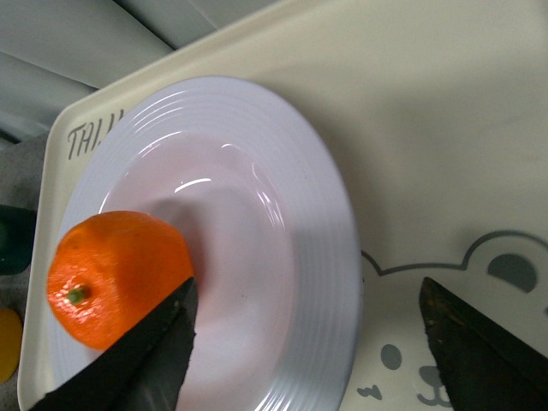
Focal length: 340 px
distance, fingertips to the plate at (282,258) - 92 mm
